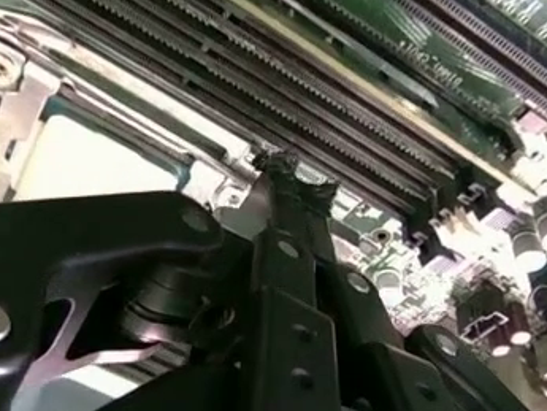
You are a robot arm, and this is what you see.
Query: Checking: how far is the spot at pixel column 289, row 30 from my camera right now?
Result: Its depth is about 14.2 cm.
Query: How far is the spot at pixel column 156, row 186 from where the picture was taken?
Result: Approximately 17.3 cm.
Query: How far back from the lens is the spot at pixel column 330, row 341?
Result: Its depth is about 9.2 cm.
